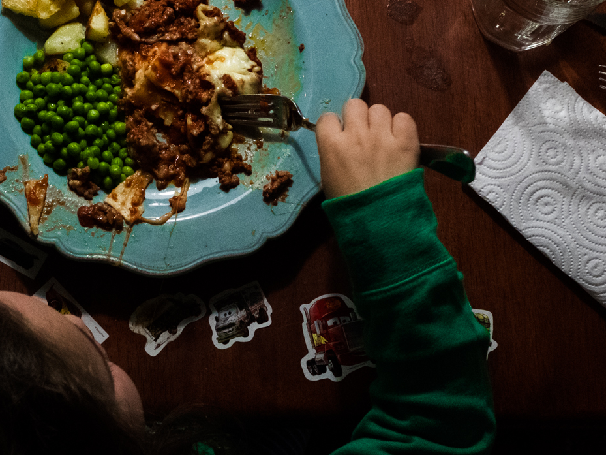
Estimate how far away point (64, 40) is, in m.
0.708
